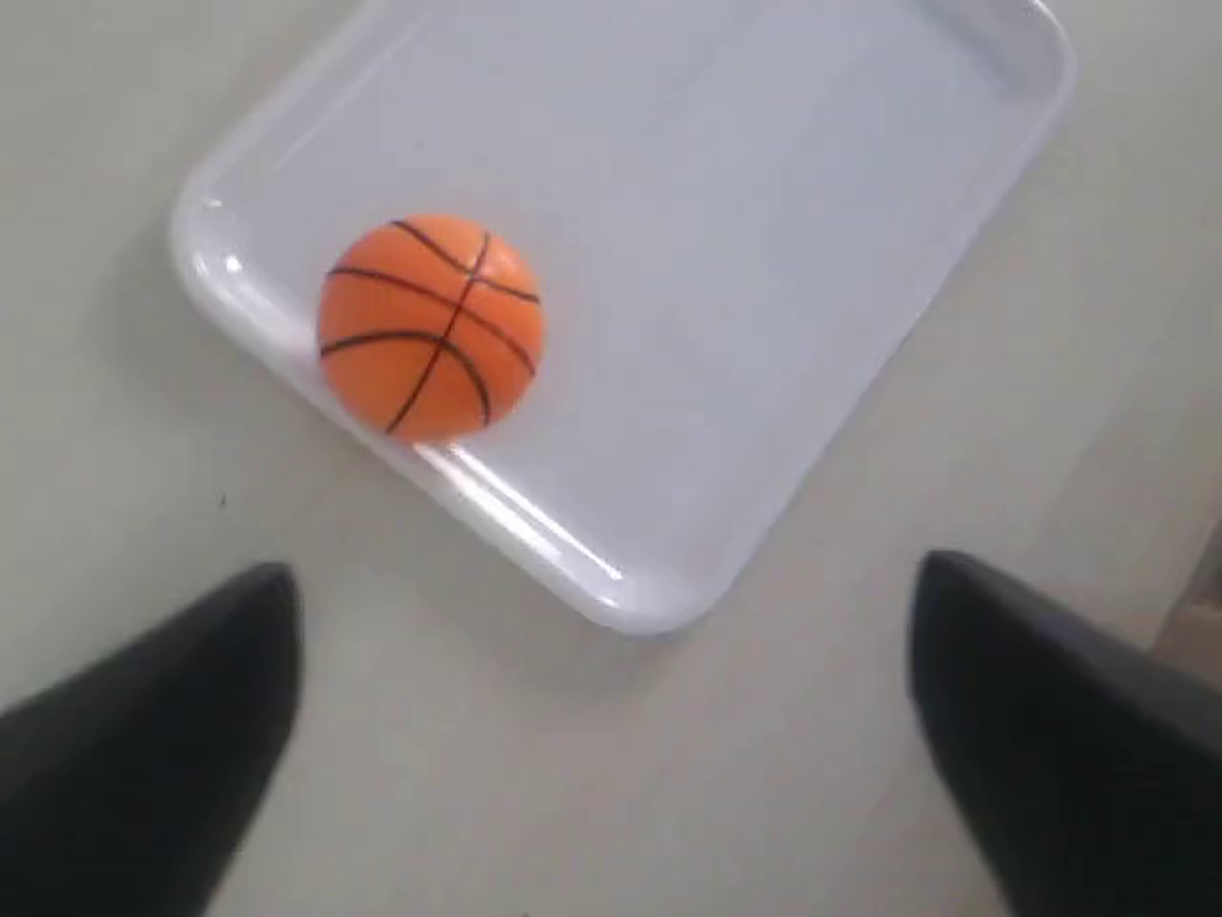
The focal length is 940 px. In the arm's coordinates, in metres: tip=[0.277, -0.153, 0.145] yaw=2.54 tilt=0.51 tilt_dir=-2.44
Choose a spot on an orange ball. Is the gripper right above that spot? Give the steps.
Orange ball: at (430, 327)
Where the gripper would land: (531, 594)
Offset right in the picture ≈ -0.030 m
Offset up in the picture ≈ 0.068 m
Picture right, in the arm's axes = (cos(yaw), sin(yaw)) = (cos(2.54), sin(2.54)) = (-0.824, 0.566)
Picture up, in the arm's axes = (-sin(yaw), cos(yaw)) = (-0.566, -0.824)
Move = offset right × picture right + offset up × picture up = -0.030 × (-0.824, 0.566) + 0.068 × (-0.566, -0.824) = (-0.014, -0.073) m
Goal = tip + move = (0.277, -0.153) + (-0.014, -0.073) = (0.263, -0.226) m
Distance to move = √((-0.014)² + (-0.073)²) = 0.074 m
Lined up (within 0.02 m)? 0.074 ≥ 0.02, so no
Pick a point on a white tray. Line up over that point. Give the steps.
White tray: at (802, 230)
Where the gripper would land: (531, 594)
Offset right in the picture ≈ 0.086 m
Offset up in the picture ≈ 0.116 m
Picture right, in the arm's axes = (cos(yaw), sin(yaw)) = (cos(2.54), sin(2.54)) = (-0.824, 0.566)
Picture up, in the arm's axes = (-sin(yaw), cos(yaw)) = (-0.566, -0.824)
Move = offset right × picture right + offset up × picture up = 0.086 × (-0.824, 0.566) + 0.116 × (-0.566, -0.824) = (-0.137, -0.047) m
Goal = tip + move = (0.277, -0.153) + (-0.137, -0.047) = (0.140, -0.200) m
Distance to move = √((-0.137)² + (-0.047)²) = 0.145 m
Lined up already (within 0.02 m)? 0.145 ≥ 0.02, so no
